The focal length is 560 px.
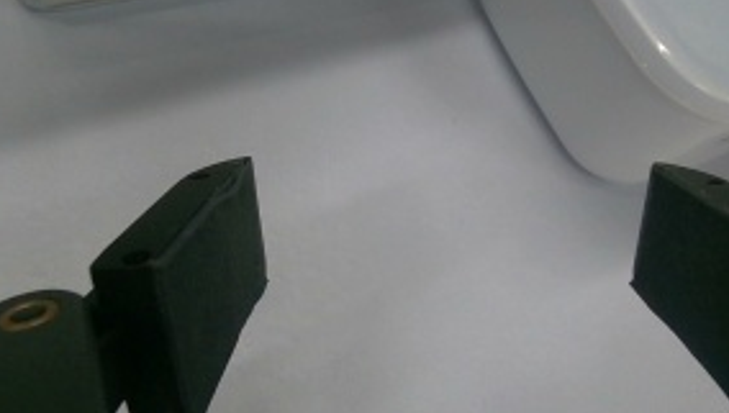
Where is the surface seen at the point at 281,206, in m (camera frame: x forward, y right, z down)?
(0.176, -0.025, 0.000)

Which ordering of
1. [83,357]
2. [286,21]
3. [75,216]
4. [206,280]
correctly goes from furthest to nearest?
1. [286,21]
2. [75,216]
3. [206,280]
4. [83,357]

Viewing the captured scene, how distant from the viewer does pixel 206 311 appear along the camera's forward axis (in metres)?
0.086

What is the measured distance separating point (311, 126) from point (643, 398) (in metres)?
0.142

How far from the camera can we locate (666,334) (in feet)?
0.615

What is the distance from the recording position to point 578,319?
18.2 cm

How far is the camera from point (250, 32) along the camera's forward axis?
20.3cm

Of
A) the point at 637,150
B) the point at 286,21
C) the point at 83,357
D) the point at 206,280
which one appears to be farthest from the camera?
the point at 286,21

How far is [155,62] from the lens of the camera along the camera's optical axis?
0.618 feet

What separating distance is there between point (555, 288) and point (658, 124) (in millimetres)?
63

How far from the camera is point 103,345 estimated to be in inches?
2.98

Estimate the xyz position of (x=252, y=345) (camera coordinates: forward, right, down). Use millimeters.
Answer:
(156, -30, 38)

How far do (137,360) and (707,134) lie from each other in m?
0.169

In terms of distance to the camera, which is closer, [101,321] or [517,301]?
[101,321]

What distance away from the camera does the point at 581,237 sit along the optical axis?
0.197 meters

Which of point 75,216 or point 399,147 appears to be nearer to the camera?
point 75,216

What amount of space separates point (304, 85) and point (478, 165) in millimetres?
68

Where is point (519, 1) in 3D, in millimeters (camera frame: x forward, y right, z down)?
(206, 59, -77)

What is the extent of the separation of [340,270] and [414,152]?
53 millimetres

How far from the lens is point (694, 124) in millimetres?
162

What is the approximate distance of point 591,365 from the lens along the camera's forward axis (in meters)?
0.176

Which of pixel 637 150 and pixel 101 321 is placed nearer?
pixel 101 321

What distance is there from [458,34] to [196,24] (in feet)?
0.332
